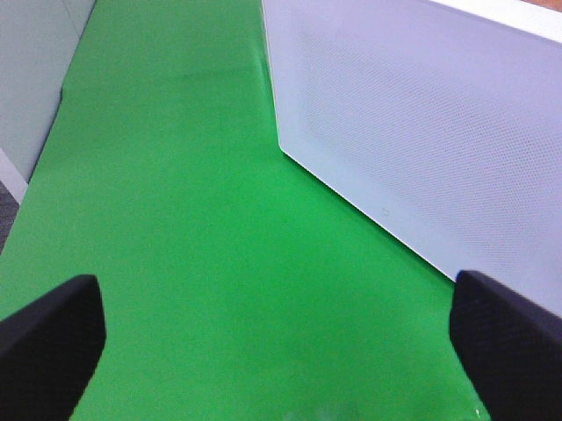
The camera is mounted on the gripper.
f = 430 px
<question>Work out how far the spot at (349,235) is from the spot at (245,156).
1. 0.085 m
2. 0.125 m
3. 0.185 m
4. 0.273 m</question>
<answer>3</answer>
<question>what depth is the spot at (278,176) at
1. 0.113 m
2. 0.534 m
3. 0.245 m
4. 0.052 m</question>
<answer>2</answer>
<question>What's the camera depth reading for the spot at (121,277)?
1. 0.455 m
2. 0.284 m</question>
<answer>1</answer>
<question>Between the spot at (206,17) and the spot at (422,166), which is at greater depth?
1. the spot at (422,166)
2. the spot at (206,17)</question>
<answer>2</answer>
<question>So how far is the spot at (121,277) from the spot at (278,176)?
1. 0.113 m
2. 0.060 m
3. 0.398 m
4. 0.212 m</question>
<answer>4</answer>
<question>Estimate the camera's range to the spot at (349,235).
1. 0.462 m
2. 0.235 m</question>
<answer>1</answer>
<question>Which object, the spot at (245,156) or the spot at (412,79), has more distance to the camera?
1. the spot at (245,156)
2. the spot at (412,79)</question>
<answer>1</answer>
